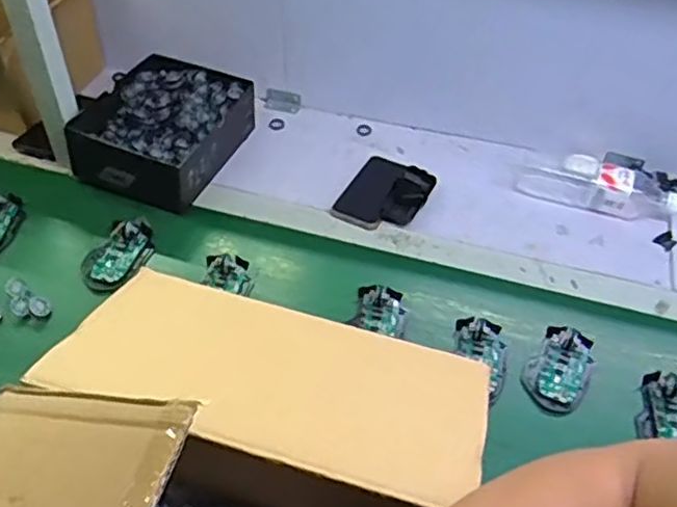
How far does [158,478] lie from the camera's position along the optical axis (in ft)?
1.273

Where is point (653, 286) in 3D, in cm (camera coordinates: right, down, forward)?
(41.4, 4.3, 90.5)

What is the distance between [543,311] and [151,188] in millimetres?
557

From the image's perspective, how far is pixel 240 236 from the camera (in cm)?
95.5

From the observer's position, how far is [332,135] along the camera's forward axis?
44.12 inches

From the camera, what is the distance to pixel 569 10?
3.088 ft

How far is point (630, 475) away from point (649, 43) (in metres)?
0.723

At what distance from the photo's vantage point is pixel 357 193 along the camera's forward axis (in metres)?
0.995

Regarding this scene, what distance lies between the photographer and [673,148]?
102.9cm

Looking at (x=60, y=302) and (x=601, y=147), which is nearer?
(x=60, y=302)

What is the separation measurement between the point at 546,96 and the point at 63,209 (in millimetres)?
730

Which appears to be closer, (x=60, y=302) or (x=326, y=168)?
(x=60, y=302)

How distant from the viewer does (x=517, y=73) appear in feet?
3.447

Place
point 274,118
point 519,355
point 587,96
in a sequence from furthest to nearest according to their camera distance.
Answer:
point 274,118 → point 587,96 → point 519,355

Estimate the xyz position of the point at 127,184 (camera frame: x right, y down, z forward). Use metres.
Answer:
(-0.295, -0.097, 0.962)

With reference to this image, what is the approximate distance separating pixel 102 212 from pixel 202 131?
19.0 cm

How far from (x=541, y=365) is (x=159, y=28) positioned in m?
0.821

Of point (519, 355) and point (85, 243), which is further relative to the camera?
point (85, 243)

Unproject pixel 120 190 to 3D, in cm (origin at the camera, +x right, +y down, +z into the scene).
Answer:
(-30.7, -8.9, 96.7)

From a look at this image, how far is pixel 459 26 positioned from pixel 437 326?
0.475m

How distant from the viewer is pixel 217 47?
118.2cm

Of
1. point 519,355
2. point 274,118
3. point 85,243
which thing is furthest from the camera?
point 274,118

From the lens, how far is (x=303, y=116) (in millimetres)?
1153
